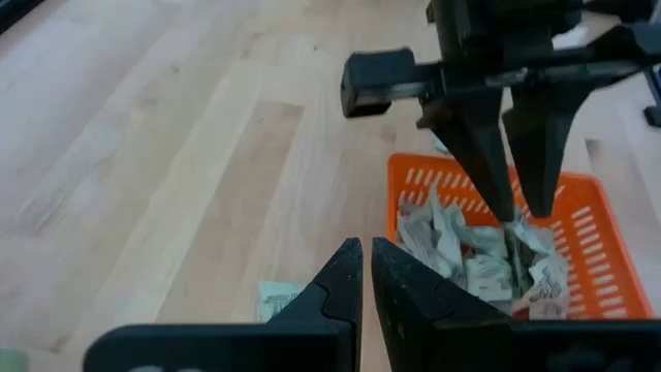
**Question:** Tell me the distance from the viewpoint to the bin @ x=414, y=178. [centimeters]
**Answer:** I'd say 24.9 cm.

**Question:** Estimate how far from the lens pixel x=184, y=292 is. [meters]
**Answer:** That's 0.234 m.

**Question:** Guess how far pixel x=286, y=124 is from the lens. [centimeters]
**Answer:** 32.2 cm, roughly.

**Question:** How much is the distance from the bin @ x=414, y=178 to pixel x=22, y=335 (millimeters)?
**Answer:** Roughly 282 mm in a straight line.

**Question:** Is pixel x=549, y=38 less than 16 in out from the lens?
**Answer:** Yes

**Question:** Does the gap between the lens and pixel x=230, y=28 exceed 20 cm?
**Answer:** Yes

